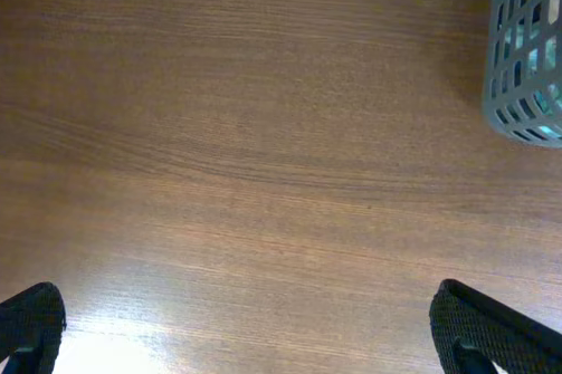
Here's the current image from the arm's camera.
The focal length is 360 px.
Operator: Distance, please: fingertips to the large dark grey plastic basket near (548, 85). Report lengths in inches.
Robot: Distance is 10.5 in.
